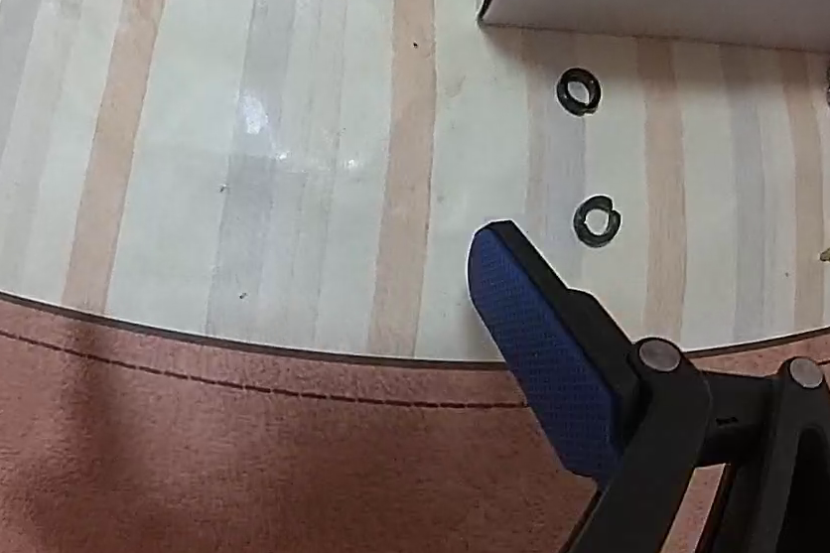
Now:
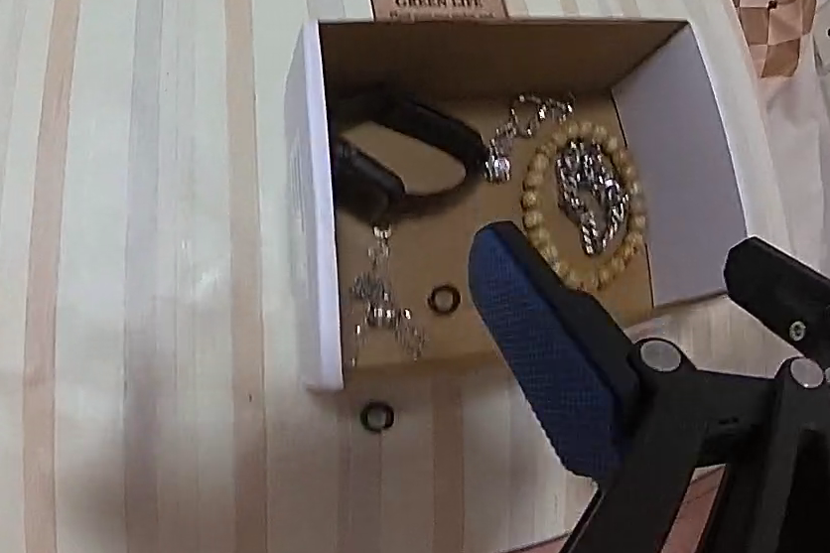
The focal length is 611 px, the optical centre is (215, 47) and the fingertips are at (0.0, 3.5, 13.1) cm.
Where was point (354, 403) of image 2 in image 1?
[550, 69]
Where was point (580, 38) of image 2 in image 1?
out of view
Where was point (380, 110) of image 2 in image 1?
out of view
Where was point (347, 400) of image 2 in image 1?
[541, 63]
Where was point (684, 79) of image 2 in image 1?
out of view
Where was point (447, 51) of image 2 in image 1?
out of view
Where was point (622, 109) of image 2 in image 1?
out of view
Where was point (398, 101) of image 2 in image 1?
out of view
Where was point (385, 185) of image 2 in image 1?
out of view
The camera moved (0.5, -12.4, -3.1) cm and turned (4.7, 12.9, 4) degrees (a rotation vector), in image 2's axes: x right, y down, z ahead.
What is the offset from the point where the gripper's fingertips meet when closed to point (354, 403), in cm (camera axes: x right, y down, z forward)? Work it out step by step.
Same point in image 1: (550, 69)
Lens distortion: too large to triangulate
Depth ~ 20.4 cm
Right of the camera ~ 5.4 cm
Down from the camera ~ 13.8 cm
From the fingertips = (right, down, depth) - fingertips = (5.4, 13.8, 20.4) - (0.0, 3.5, 13.1) = (5.4, 10.3, 7.3) cm
If I closed now, would that point be between the fingertips? no
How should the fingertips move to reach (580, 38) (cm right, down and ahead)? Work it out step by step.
Same point in image 1: out of view, so can't triangulate
Depth ~ 21.5 cm
Right of the camera ~ 14.7 cm
Down from the camera ~ -0.4 cm
From the fingertips = (right, down, depth) - fingertips = (14.7, -0.4, 21.5) - (0.0, 3.5, 13.1) = (14.7, -3.9, 8.4) cm
If I closed now, would that point be between the fingertips? no
